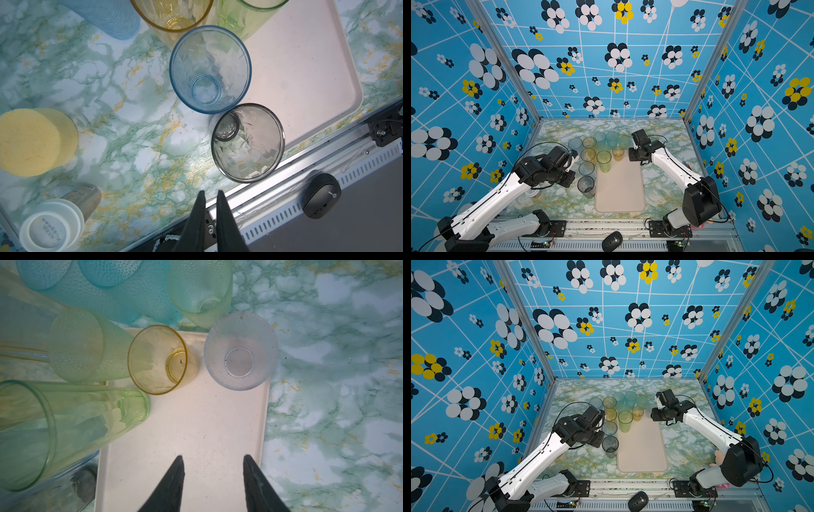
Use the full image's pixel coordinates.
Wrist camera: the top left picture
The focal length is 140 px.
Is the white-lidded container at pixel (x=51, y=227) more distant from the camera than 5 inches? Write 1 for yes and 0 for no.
1
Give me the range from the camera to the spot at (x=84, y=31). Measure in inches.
9.9 inches
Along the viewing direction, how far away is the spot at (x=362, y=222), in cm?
34.4 centimetres
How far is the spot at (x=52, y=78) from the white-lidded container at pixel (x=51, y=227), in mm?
222 millimetres
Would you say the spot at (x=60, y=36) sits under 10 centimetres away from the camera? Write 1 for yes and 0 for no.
0
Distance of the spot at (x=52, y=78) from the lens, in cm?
25.0 centimetres
